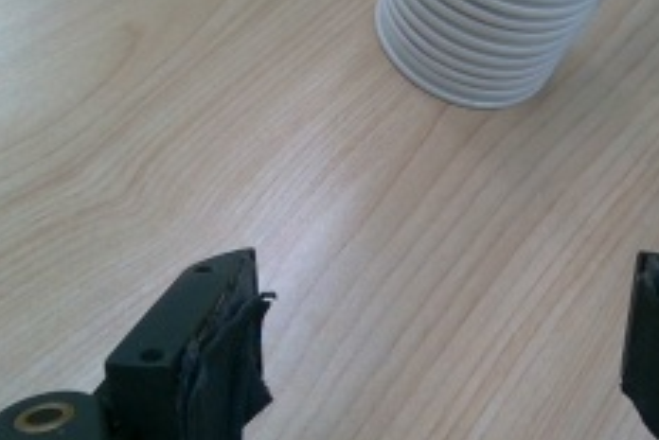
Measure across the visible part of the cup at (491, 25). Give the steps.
Actual span ≈ 7.3 cm
Edge pixels: (376, 25), (586, 25)
Span in pixels = 586 - 376 = 210 px
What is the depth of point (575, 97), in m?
0.238
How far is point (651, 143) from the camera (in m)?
0.236
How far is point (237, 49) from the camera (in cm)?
21.4
